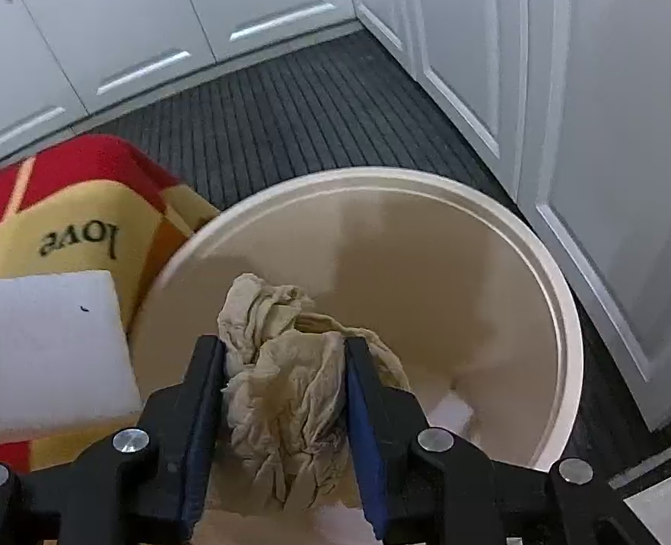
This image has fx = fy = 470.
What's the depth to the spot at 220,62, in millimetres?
1327
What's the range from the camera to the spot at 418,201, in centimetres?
31.6
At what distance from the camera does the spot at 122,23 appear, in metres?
1.125
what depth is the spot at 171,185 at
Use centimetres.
38.7
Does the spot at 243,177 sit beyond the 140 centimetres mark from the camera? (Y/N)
N
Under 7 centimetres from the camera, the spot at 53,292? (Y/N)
N
